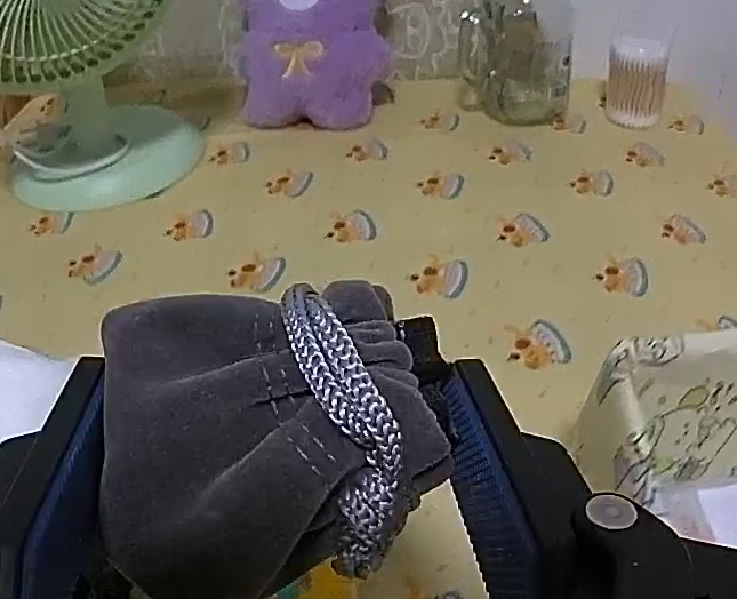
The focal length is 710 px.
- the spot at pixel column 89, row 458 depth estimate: 0.09 meters
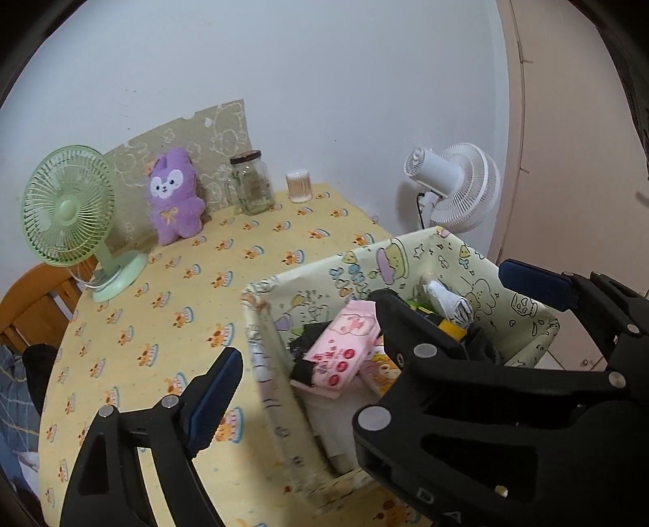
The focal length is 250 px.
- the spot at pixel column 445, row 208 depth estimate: 0.63 meters
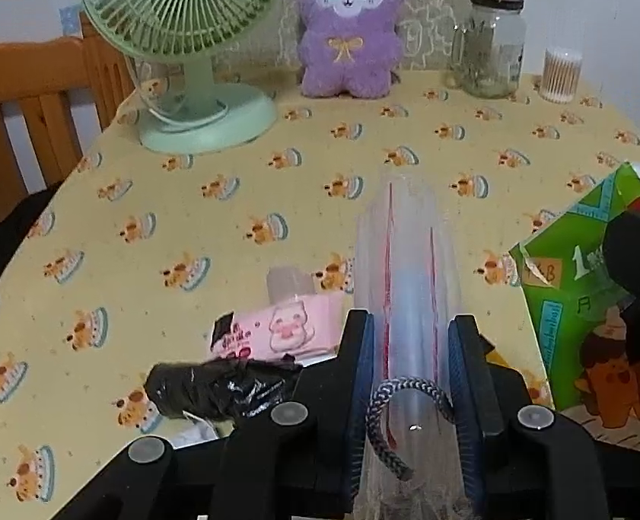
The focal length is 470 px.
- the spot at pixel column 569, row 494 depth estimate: 0.05 meters
